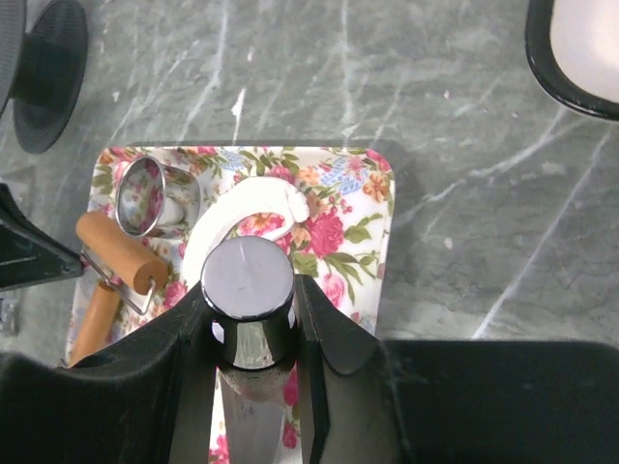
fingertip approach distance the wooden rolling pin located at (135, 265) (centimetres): 10.0
